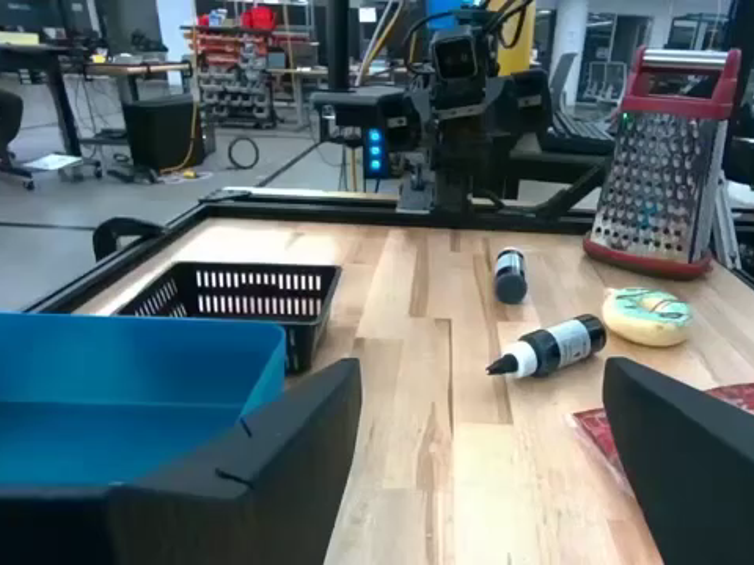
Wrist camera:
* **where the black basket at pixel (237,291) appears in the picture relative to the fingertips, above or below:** above
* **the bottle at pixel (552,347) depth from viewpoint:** 40.6 centimetres
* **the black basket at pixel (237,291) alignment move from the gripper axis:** 19.8 centimetres left and 10.8 centimetres down
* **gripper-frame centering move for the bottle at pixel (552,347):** 7.9 centimetres right and 12.8 centimetres down
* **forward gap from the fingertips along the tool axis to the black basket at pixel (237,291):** 34.3 centimetres
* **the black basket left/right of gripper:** left
